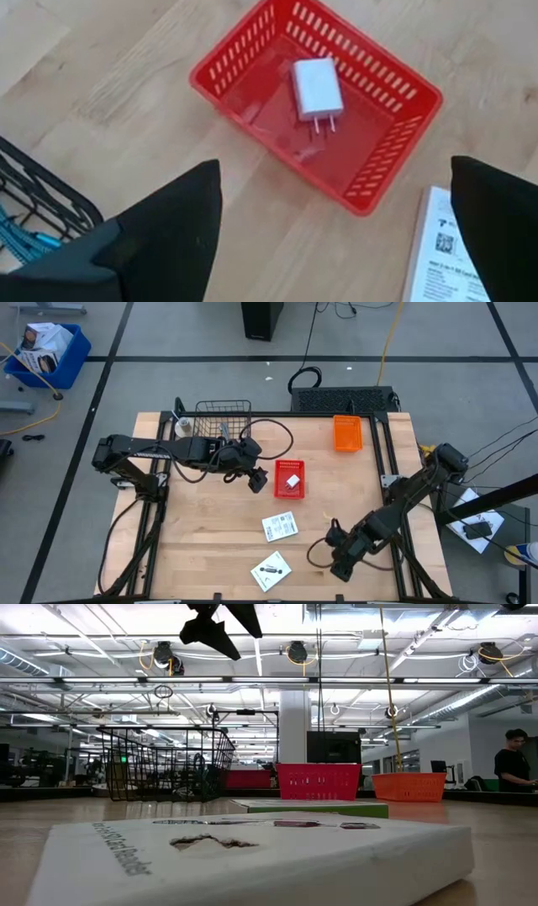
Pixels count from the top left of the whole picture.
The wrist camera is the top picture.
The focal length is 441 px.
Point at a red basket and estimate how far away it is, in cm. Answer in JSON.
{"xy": [262, 69], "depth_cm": 36.7}
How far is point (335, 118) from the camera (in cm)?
36.2
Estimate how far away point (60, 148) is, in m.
0.323
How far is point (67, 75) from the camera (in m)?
0.342
